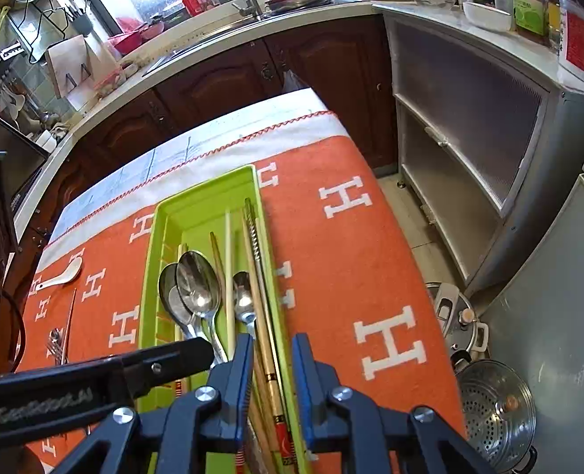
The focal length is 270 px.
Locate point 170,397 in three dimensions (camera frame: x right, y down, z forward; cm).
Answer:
(-9.7, 12.8, 17.6)

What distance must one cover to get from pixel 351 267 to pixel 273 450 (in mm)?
155

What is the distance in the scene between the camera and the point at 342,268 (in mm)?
224

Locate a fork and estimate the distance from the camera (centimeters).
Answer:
(56, 347), 25.7 centimeters

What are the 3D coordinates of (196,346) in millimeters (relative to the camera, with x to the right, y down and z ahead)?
(-50, 57, 128)

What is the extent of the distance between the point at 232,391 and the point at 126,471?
0.04 m

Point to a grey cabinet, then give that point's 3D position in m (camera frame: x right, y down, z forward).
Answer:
(466, 111), at (0.387, -0.288, 0.464)

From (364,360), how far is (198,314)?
5.64 inches

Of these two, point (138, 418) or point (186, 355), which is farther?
point (186, 355)

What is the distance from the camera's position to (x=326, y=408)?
2.83 inches

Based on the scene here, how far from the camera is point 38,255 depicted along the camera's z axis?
0.48 metres

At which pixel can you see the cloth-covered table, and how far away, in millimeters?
(386,276), 209 millimeters

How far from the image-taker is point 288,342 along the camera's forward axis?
191 millimetres

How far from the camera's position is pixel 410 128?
821 millimetres

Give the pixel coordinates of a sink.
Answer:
[229, 27]

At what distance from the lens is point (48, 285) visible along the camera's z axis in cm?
31.5

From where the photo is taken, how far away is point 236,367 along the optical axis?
8.9 cm

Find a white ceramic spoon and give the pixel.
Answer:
(64, 273)

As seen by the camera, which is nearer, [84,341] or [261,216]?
[261,216]

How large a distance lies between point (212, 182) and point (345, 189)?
138 mm

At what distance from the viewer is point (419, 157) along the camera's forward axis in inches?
32.76

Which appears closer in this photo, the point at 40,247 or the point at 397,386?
the point at 397,386

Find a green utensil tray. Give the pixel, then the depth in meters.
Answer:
[200,200], 0.281 meters
